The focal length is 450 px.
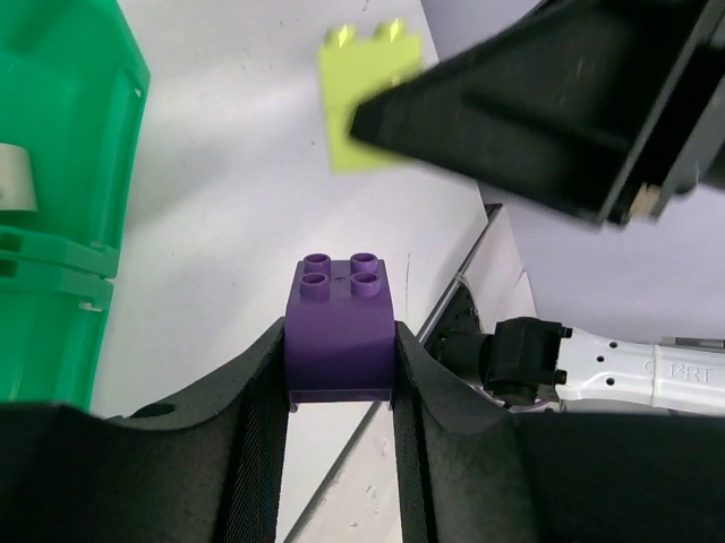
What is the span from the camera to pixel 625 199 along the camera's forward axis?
0.130 m

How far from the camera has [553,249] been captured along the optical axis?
2.333 feet

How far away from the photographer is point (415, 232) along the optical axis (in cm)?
52.5

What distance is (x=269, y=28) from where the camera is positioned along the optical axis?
14.06 inches

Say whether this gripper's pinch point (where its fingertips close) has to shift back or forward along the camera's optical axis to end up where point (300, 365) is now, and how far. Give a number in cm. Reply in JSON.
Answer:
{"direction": "back", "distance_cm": 2.4}

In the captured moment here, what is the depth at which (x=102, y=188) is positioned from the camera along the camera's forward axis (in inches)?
8.52

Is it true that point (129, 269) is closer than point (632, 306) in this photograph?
Yes

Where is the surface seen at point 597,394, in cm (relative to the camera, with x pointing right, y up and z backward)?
(22.3, -11.3, -41.4)

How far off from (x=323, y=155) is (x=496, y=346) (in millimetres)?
265

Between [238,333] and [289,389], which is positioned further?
[238,333]

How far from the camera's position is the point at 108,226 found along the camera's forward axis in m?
0.221

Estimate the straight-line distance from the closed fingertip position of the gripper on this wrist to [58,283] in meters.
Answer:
0.118

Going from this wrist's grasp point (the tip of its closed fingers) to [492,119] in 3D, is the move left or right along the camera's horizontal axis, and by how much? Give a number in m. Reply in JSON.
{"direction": "right", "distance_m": 0.044}

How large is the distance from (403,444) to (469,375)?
41.7 centimetres

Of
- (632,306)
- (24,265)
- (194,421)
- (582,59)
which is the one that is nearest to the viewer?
(194,421)

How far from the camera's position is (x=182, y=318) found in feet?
0.976

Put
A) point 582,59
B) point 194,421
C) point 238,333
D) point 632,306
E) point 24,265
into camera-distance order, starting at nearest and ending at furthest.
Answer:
point 194,421, point 582,59, point 24,265, point 238,333, point 632,306

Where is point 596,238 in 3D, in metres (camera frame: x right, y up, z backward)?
(0.354, 0.055, -0.662)

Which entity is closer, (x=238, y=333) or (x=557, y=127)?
(x=557, y=127)

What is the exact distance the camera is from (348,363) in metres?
0.125

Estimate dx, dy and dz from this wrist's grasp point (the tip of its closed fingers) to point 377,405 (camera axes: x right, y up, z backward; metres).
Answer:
(0.023, -0.119, -0.311)

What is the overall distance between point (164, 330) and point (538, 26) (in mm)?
265

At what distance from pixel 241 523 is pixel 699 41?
152 mm

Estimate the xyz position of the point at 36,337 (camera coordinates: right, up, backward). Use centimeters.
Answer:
(-16.4, -3.2, -22.1)

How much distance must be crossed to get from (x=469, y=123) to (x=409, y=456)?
92 millimetres

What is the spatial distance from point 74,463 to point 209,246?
28.7 centimetres

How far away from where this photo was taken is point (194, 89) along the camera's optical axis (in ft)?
1.002
